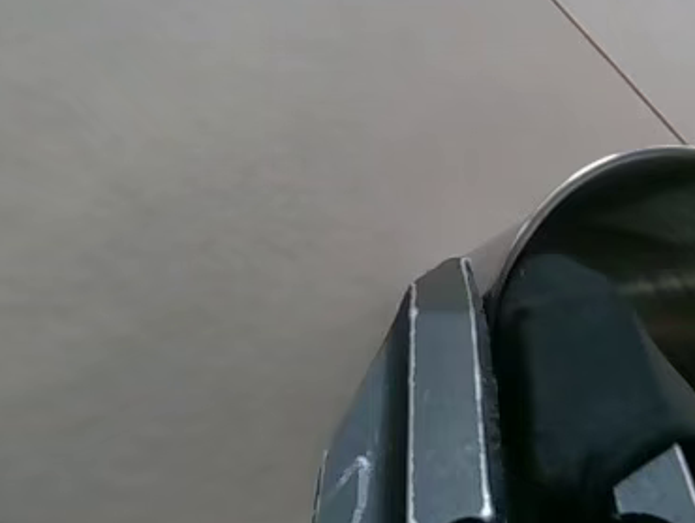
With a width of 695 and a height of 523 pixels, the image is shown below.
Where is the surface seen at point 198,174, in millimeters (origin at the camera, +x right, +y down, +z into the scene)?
(-31, -19, 161)

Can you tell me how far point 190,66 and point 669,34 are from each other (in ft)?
0.435

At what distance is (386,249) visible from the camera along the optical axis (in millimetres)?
168

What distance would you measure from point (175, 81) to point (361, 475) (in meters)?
0.121

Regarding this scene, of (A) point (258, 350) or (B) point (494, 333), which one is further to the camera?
(A) point (258, 350)

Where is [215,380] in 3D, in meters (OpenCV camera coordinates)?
(-0.026, 0.024, 0.153)

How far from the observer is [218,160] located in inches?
6.39

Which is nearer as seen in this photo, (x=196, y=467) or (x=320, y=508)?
(x=320, y=508)

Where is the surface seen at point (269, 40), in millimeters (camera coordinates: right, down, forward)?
(-18, -50, 170)

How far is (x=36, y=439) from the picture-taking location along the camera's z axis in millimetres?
142

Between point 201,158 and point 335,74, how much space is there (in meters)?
0.037

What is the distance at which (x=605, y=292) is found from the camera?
7.5 cm

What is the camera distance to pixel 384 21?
179 millimetres

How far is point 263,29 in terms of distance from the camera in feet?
0.558

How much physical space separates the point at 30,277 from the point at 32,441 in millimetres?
30

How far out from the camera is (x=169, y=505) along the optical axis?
144 mm

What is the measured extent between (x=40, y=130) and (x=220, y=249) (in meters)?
0.042

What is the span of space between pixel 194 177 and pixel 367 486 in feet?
0.362

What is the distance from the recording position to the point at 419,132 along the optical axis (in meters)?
0.176

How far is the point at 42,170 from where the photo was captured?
0.500 ft

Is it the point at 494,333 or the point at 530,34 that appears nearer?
the point at 494,333
